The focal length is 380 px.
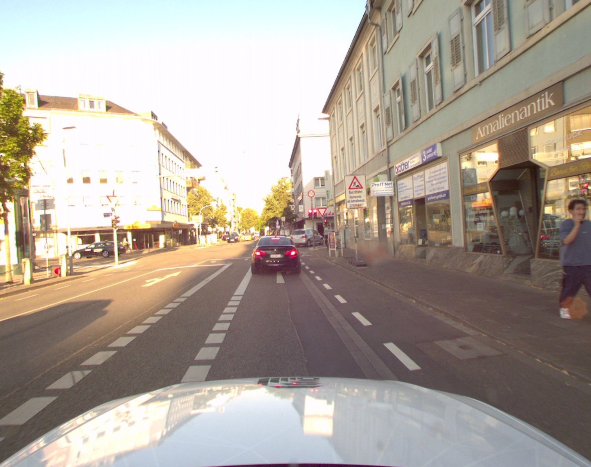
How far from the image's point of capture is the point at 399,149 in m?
15.5

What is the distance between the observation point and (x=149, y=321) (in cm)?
677

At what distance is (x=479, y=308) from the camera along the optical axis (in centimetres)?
642

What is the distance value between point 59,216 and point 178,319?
1699 inches

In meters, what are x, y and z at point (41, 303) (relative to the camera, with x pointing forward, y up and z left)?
(9.92, -1.83, 6.77)

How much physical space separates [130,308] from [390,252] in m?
12.1

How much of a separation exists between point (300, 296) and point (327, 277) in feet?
10.8

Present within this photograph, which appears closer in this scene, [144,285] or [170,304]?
[170,304]

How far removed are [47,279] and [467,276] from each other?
54.9ft

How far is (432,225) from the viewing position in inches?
569

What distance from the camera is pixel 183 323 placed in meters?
6.57

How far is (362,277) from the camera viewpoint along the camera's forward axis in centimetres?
1163

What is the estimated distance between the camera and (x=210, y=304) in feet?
27.7

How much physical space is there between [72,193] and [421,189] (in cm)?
4211

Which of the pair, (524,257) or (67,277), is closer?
(524,257)

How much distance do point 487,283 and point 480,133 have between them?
3656 millimetres

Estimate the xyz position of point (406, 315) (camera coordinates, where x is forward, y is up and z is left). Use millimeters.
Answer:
(6523, -1367, -1896)

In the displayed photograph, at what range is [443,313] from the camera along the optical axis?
248 inches

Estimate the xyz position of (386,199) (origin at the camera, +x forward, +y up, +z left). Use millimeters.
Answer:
(17554, 1547, -4191)

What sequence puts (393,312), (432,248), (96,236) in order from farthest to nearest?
1. (96,236)
2. (432,248)
3. (393,312)

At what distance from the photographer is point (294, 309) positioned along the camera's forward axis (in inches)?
303

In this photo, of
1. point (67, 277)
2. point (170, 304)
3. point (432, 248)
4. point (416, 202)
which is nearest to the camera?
point (170, 304)
